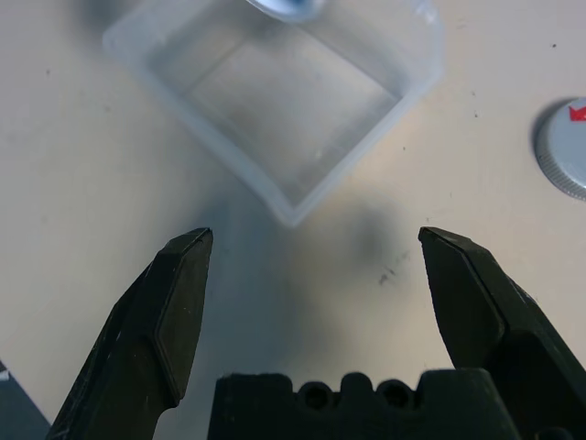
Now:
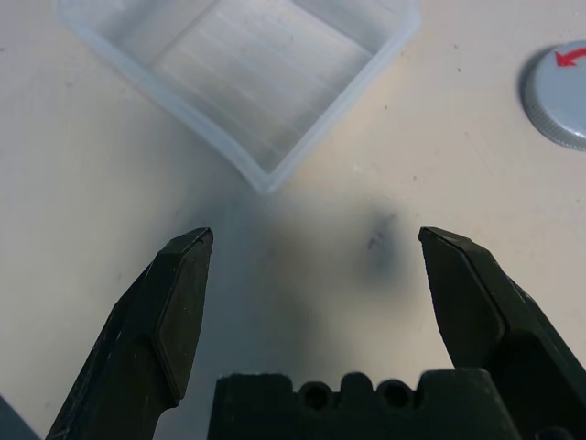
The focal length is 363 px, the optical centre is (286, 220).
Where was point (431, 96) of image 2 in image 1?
[448, 141]
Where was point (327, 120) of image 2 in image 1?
[348, 157]
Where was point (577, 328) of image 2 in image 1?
hidden
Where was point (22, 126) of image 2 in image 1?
[61, 143]
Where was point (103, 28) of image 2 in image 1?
[142, 55]
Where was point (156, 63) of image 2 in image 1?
[189, 91]
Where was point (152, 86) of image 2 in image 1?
[185, 113]
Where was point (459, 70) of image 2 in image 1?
[476, 117]
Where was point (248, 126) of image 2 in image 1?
[273, 158]
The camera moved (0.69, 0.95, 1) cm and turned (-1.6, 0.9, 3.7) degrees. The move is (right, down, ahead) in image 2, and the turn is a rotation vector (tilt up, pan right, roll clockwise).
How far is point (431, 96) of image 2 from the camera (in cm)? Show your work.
In image 1: (448, 141)
Lens distortion: small
Without the rotation = (448, 141) rotated by (1.6, -0.9, -3.7) degrees = (437, 121)
Disparity in y = 121 - 96 = 25 px
Pixels from centre = 121 - 220 = -99 px
Depth = (focal length × move down - pixels from centre × move ahead) / disparity = (363 × 0.95 - (-99) × 1) / 25 = (344.85 - (-99)) / 25 = 443.85 / 25 = 17.8 cm
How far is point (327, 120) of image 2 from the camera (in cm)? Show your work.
In image 1: (348, 157)
Lens distortion: small
Without the rotation = (348, 157) rotated by (1.6, -0.9, -3.7) degrees = (338, 143)
Disparity in y = 143 - 120 = 23 px
Pixels from centre = 143 - 220 = -77 px
Depth = (focal length × move down - pixels from centre × move ahead) / disparity = (363 × 0.95 - (-77) × 1) / 23 = (344.85 - (-77)) / 23 = 421.85 / 23 = 18.3 cm
